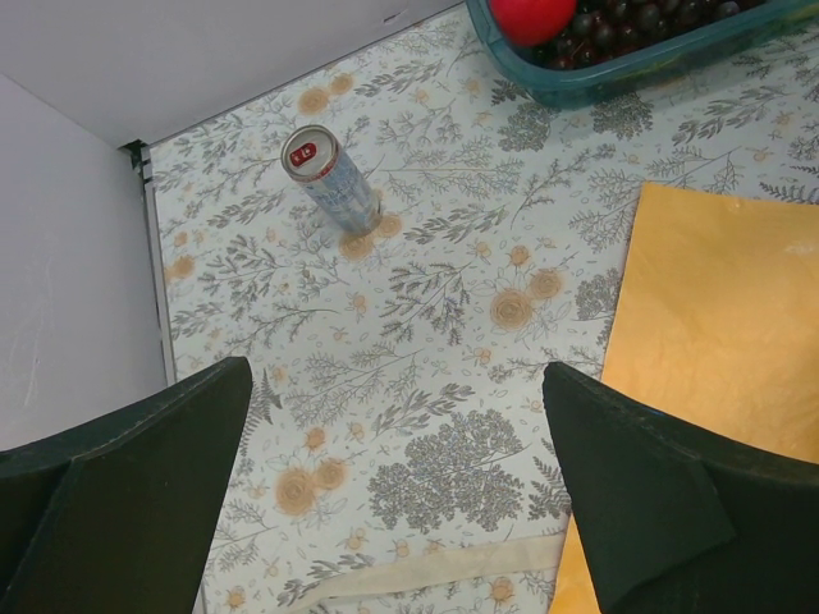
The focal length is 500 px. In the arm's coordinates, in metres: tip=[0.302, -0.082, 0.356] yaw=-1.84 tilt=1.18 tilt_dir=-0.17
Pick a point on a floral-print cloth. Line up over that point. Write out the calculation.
Floral-print cloth: at (399, 344)
Going straight down, the gripper lands at: (487, 432)
Offset right in the picture: about -0.084 m
Offset up in the picture: about 0.087 m
Picture right, in the arm's axes = (cos(yaw), sin(yaw)) = (cos(-1.84), sin(-1.84)) = (-0.266, -0.964)
Picture up, in the arm's axes = (-sin(yaw), cos(yaw)) = (0.964, -0.266)
Move = offset right * picture right + offset up * picture up = -0.084 * (-0.266, -0.964) + 0.087 * (0.964, -0.266) = (0.106, 0.058) m
New position = tip + move = (0.302, -0.082) + (0.106, 0.058) = (0.408, -0.024) m
Distance to move = sqrt(0.106^2 + 0.058^2) = 0.121 m
Lined up before the move (within 0.02 m)? 0.121 >= 0.02, so no
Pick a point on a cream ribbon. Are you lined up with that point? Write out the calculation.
Cream ribbon: at (532, 553)
Going straight down, the gripper lands at: (487, 432)
Offset right in the picture: about 0.035 m
Offset up in the picture: about -0.103 m
Picture right, in the arm's axes = (cos(yaw), sin(yaw)) = (cos(-1.84), sin(-1.84)) = (-0.266, -0.964)
Picture up, in the arm's axes = (-sin(yaw), cos(yaw)) = (0.964, -0.266)
Move = offset right * picture right + offset up * picture up = 0.035 * (-0.266, -0.964) + (-0.103) * (0.964, -0.266) = (-0.109, -0.006) m
New position = tip + move = (0.302, -0.082) + (-0.109, -0.006) = (0.193, -0.088) m
Distance to move = sqrt((-0.109)^2 + (-0.006)^2) = 0.109 m
Lined up (within 0.02 m)? 0.109 >= 0.02, so no
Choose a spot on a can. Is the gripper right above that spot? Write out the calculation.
Can: at (316, 163)
Going straight down, the gripper lands at: (487, 432)
Offset right in the picture: about -0.123 m
Offset up in the picture: about 0.217 m
Picture right, in the arm's axes = (cos(yaw), sin(yaw)) = (cos(-1.84), sin(-1.84)) = (-0.266, -0.964)
Picture up, in the arm's axes = (-sin(yaw), cos(yaw)) = (0.964, -0.266)
Move = offset right * picture right + offset up * picture up = -0.123 * (-0.266, -0.964) + 0.217 * (0.964, -0.266) = (0.242, 0.061) m
New position = tip + move = (0.302, -0.082) + (0.242, 0.061) = (0.544, -0.021) m
Distance to move = sqrt(0.242^2 + 0.061^2) = 0.250 m
Lined up (within 0.02 m)? 0.250 >= 0.02, so no
